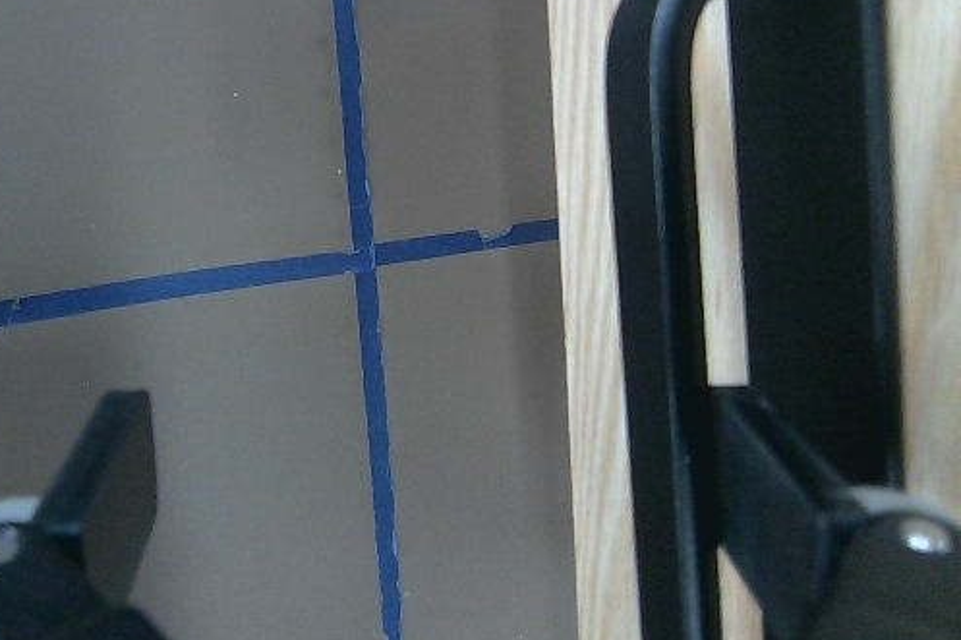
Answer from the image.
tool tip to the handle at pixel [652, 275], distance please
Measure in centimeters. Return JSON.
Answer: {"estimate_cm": 4.7}
